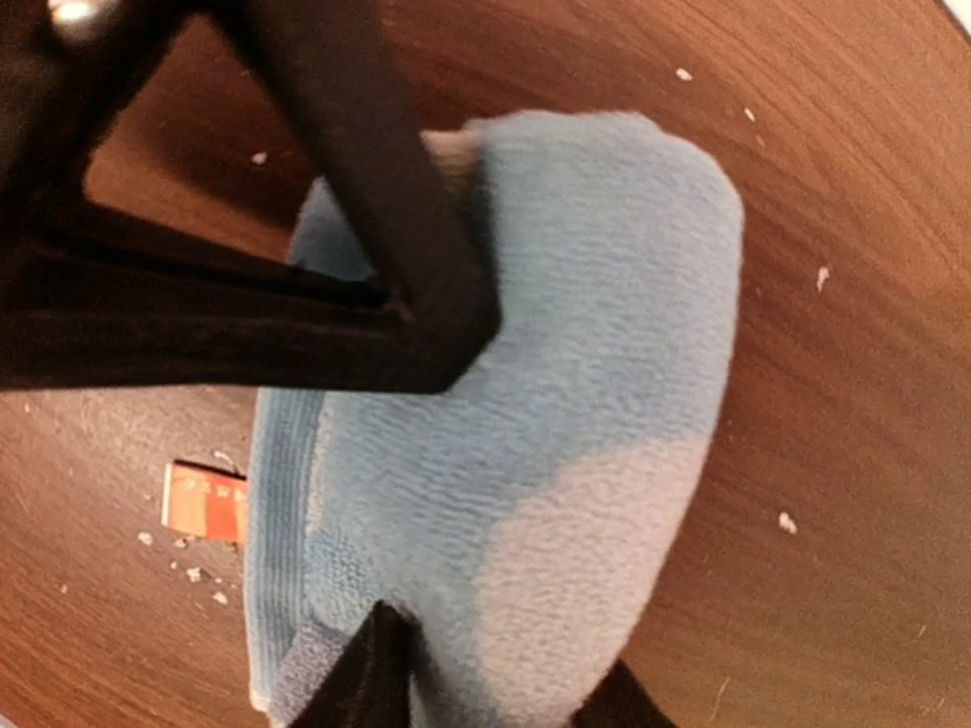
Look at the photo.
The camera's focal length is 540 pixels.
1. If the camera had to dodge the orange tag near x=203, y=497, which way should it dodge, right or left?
right
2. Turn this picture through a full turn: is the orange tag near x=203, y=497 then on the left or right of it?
left
